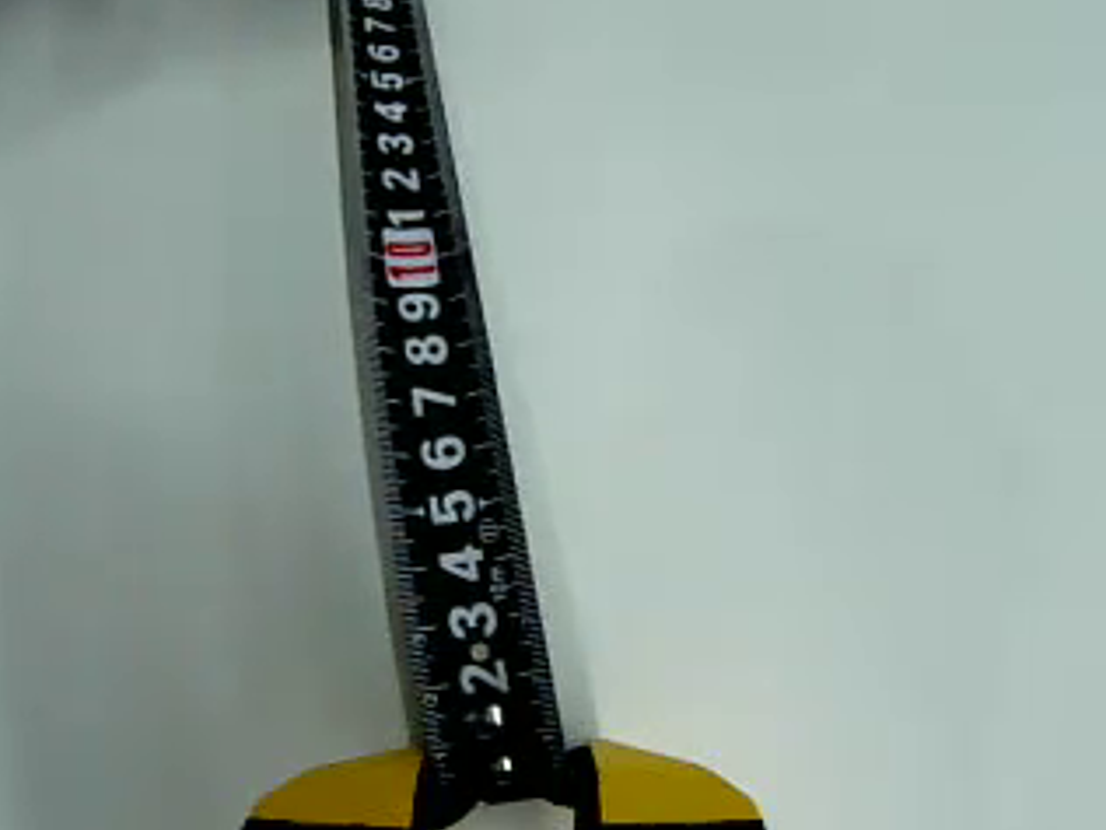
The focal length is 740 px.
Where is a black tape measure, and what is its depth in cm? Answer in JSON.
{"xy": [453, 541], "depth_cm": 11.8}
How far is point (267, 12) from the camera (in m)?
0.183
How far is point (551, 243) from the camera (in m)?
0.160
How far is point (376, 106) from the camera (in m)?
0.146
